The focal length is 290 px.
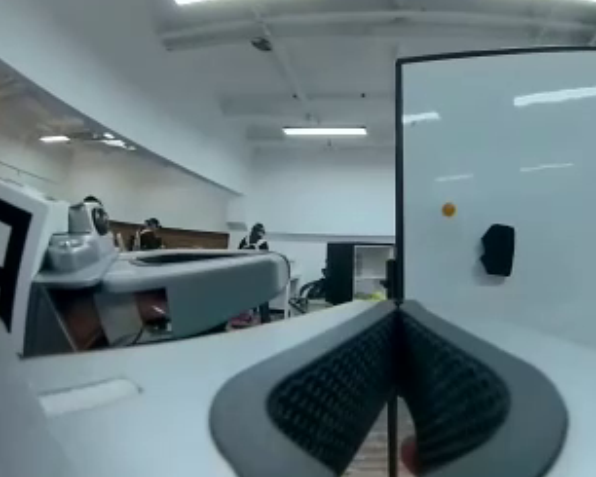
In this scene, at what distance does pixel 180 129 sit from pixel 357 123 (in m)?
2.770

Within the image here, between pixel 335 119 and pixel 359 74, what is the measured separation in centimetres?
127.2

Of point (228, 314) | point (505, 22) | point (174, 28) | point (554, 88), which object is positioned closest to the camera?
point (228, 314)

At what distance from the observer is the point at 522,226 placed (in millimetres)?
538

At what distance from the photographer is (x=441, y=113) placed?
641mm

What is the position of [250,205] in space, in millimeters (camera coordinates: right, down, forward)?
(-915, -608, 5810)

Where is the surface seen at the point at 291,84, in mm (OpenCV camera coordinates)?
(-196, -2150, 3896)

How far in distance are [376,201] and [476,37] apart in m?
3.024

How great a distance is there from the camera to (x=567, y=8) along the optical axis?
1.427 metres

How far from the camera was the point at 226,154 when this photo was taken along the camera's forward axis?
17.266 feet

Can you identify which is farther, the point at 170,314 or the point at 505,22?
the point at 505,22

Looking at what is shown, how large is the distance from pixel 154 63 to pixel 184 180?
8.614 ft

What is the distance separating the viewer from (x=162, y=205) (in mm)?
5699

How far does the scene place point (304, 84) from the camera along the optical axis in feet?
13.046

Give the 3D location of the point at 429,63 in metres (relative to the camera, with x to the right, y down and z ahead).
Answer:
(0.348, -0.485, 0.660)

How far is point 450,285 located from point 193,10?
3.756m

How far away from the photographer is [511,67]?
1.773 ft

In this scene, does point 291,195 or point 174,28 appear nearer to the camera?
point 174,28

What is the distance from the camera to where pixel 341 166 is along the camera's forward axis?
509.4 cm

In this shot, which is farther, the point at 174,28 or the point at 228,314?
the point at 174,28

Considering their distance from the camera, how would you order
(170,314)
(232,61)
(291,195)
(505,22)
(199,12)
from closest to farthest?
(170,314)
(505,22)
(199,12)
(232,61)
(291,195)

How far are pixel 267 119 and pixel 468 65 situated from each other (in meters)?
4.652

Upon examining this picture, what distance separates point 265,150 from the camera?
5709 mm
